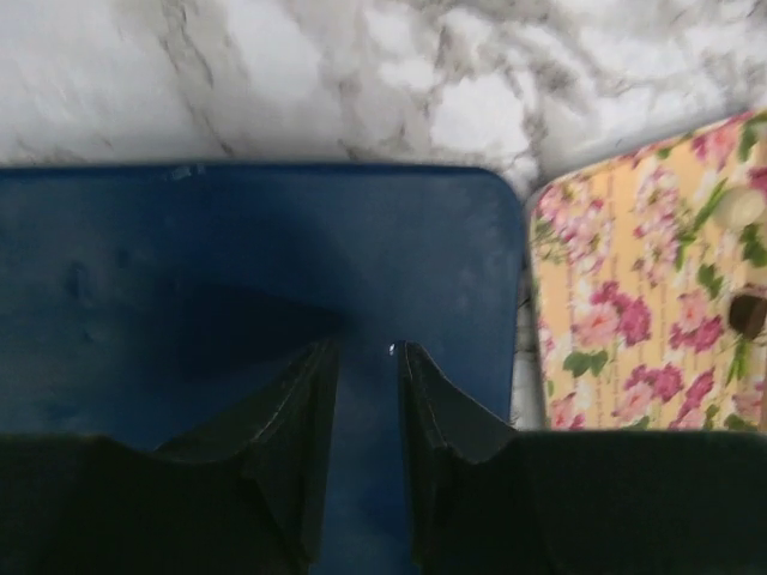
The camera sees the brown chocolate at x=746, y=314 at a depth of 34.4 centimetres.
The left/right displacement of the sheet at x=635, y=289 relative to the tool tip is 16.9 centimetres to the right.
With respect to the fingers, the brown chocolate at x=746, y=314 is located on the right.
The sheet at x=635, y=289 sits 30.4 centimetres from the camera.
